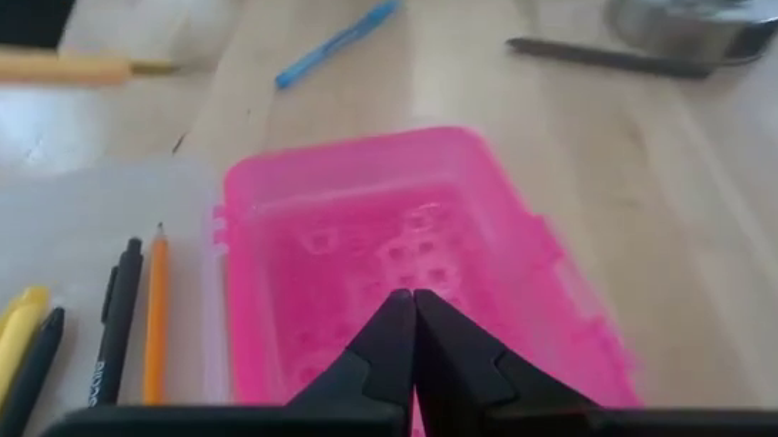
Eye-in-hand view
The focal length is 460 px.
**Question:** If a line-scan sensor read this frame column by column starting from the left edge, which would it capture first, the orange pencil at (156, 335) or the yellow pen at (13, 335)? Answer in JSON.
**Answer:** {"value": "the yellow pen"}

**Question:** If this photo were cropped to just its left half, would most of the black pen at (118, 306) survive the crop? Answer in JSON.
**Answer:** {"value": "yes"}

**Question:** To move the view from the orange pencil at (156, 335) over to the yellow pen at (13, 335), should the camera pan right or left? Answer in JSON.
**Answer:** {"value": "left"}

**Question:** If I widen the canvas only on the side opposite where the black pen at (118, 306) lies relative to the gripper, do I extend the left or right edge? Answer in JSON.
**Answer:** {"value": "right"}

